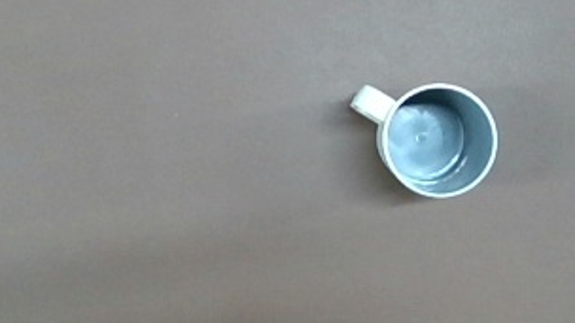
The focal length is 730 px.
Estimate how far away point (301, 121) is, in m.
0.619
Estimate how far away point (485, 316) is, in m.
0.634
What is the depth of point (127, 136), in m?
0.621
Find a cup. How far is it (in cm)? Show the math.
Pixel: (437, 136)
Edges: (423, 86), (426, 195)
Span in pixels = sqrt((426 - 423)^2 + (195 - 86)^2) = 109 px
Real span ≈ 8.9 cm
Depth = focal length * real span / span in pixels = 730 * 8.9 / 109 = 59.6 cm
